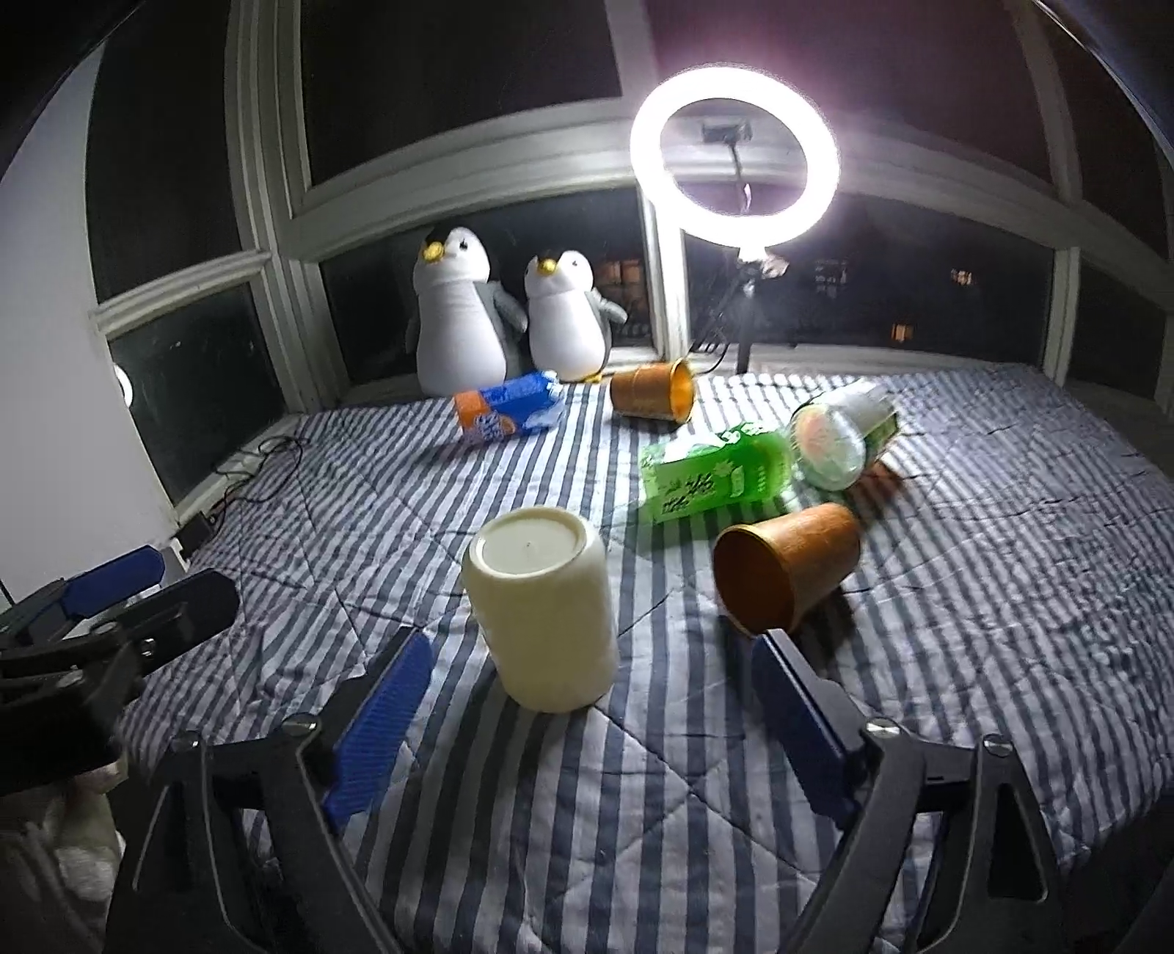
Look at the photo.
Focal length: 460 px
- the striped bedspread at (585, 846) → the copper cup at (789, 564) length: 0.179 meters
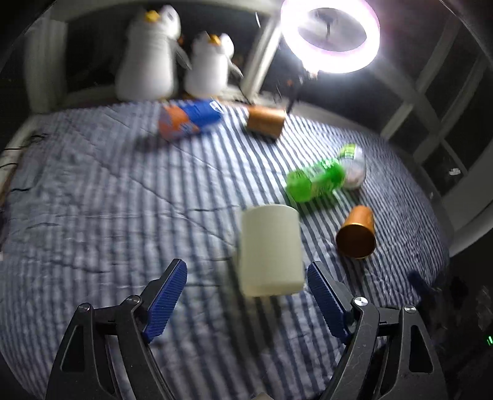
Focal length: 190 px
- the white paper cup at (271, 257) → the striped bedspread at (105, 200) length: 0.248 meters
